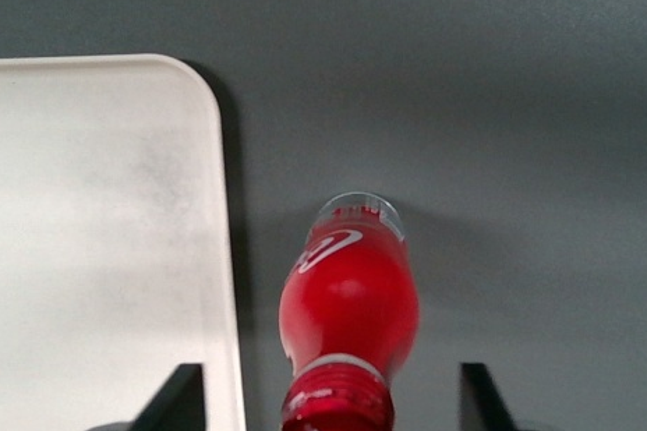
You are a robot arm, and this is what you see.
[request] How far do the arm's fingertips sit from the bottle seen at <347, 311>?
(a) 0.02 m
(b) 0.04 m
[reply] a
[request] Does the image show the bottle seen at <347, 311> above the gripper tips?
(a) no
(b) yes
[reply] b
